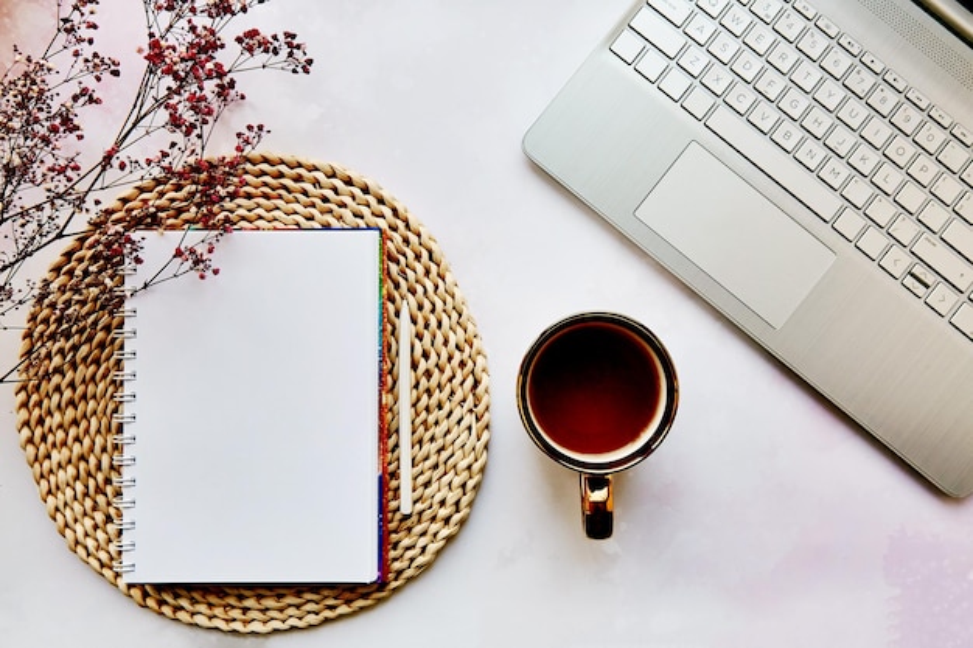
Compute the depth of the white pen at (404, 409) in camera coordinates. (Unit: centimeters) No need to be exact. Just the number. 89
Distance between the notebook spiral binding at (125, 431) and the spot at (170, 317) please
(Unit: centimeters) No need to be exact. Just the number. 7
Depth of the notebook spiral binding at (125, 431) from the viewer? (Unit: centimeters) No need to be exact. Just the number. 88
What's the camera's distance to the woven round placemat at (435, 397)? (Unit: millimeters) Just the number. 894
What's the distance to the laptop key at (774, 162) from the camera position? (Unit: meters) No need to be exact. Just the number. 0.89
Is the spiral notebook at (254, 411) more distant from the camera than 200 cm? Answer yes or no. no
